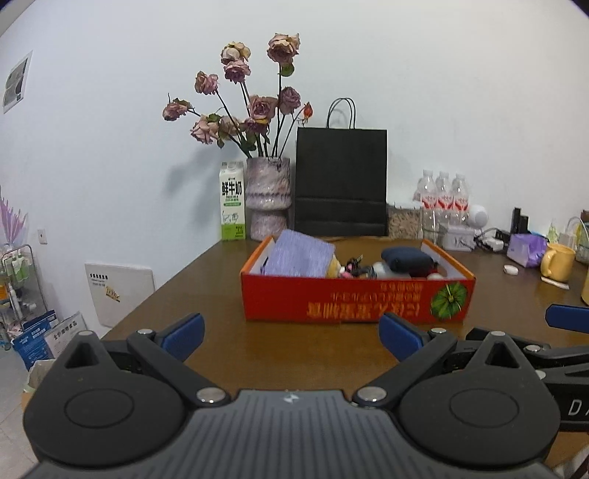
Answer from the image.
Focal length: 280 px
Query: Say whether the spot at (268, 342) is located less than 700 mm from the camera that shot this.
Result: yes
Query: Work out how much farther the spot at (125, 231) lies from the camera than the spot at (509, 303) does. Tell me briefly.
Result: 589 mm farther.
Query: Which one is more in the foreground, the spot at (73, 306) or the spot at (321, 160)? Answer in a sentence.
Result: The closer one is the spot at (321, 160).
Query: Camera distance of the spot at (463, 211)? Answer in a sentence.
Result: That's 762 mm.
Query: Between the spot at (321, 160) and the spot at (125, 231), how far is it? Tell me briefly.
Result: roughly 814 mm
